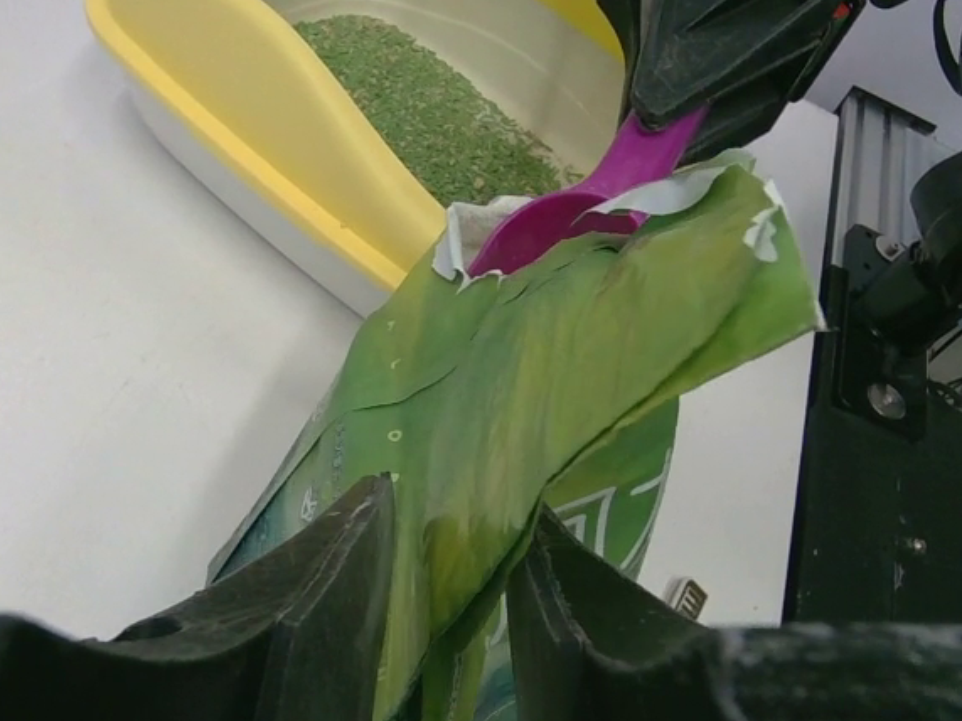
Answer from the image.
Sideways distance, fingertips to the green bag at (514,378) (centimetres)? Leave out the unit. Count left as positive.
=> -1.3
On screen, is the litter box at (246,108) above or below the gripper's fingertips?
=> Above.
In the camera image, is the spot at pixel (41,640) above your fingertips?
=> No.
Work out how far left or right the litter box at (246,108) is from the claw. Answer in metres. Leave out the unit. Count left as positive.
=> 0.109
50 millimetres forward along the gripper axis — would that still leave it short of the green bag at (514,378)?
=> No.
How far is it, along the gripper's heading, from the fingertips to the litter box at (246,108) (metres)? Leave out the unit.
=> 0.256
